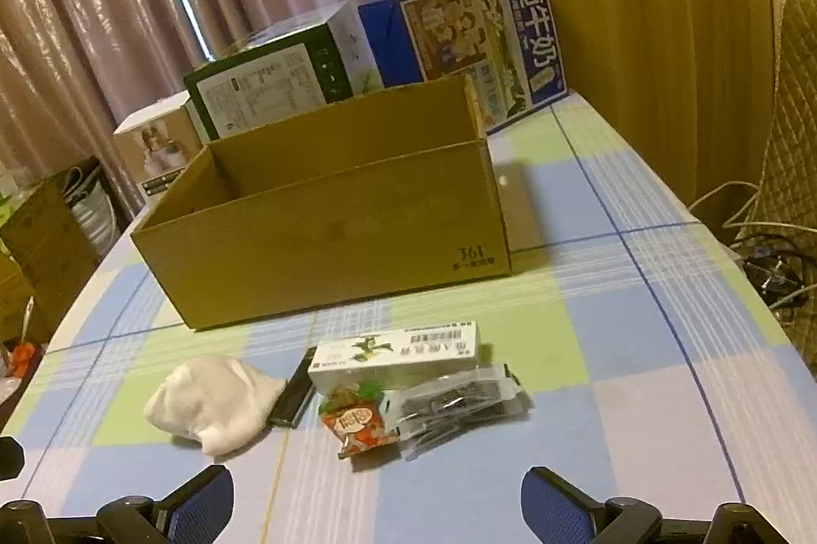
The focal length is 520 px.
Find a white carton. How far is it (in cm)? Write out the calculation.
Location: (399, 359)
Endpoints: (309, 369), (478, 349)
Size in the image = √((478 − 309)² + (369 − 349)²) = 170 px
Actual size ≈ 12.8 cm
Distance from the camera = focal length × actual size / size in the image = 520 × 12.8 / 170 = 39.2 cm
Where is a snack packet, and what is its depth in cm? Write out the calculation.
Location: (350, 412)
Endpoints: (327, 427), (380, 410)
Size in the image = √((380 − 327)² + (427 − 410)²) = 56 px
Actual size ≈ 3.9 cm
Distance from the camera = focal length × actual size / size in the image = 520 × 3.9 / 56 = 36.2 cm
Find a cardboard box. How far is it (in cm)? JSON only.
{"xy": [372, 194], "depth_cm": 40.2}
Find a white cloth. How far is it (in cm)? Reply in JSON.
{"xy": [215, 400], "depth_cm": 38.2}
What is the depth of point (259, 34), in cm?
66.2
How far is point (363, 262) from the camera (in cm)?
45.2
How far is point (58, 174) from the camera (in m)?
1.581
